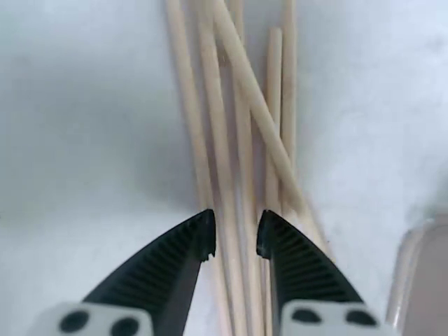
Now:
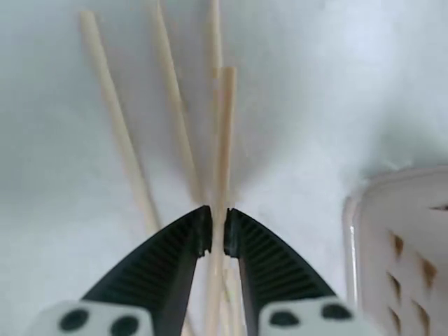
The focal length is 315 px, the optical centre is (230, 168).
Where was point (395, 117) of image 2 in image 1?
out of view
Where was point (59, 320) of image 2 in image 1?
on the gripper
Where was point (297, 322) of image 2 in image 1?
on the gripper
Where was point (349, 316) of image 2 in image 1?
on the gripper
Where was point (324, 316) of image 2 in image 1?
on the gripper
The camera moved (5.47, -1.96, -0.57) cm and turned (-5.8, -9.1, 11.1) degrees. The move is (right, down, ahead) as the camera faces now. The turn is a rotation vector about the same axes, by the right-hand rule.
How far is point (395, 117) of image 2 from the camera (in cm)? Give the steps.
Same point in image 1: out of view, so can't triangulate
Estimated depth: about 13.1 cm
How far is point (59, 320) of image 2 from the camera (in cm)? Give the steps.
Same point in image 1: it moves with the camera, so can't triangulate
Estimated depth: about 7.2 cm
